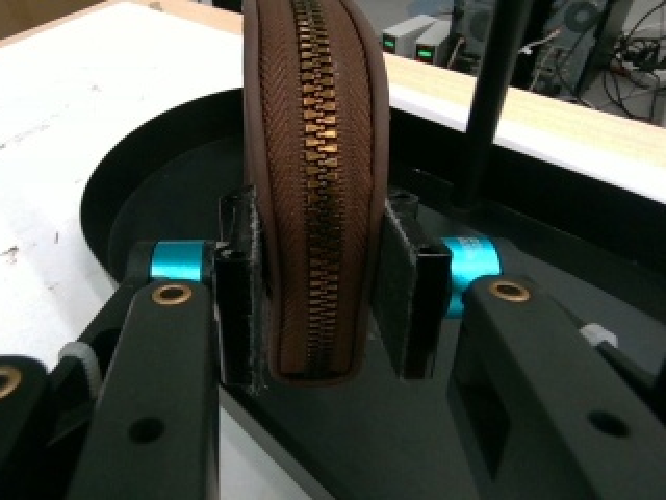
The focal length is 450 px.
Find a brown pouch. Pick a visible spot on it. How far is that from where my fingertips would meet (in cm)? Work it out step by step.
Where the fingertips would meet: at (314, 275), depth ~ 11.2 cm
Brown pouch: at (317, 94), depth ~ 8.7 cm
Forward = object depth - fingertip depth = 8.7 - 11.2 = -2.5 cm
Right of the fingertips ~ -0.1 cm
Down from the fingertips ~ -3.6 cm
Distance = sqrt(forward**2 + right**2 + down**2) = sqrt((-2.5)**2 + (-0.1)**2 + (-3.6)**2) = 4.4 cm
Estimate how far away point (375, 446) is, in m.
0.144
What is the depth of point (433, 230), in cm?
20.7
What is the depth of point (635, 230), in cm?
17.3
